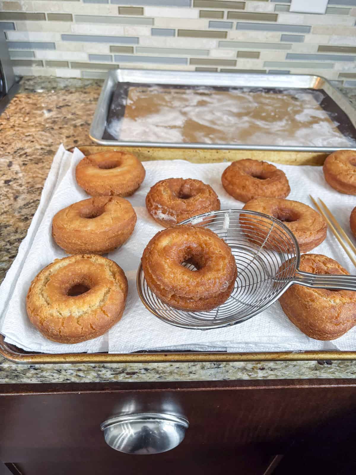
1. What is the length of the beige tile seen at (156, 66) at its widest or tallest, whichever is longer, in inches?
Roughly 5.2 in.
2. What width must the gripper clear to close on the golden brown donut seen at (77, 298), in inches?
Roughly 3.9 in.
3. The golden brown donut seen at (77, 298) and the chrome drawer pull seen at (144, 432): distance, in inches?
Roughly 6.0 in.
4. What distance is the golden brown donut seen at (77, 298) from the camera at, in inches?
Roughly 20.4 in.
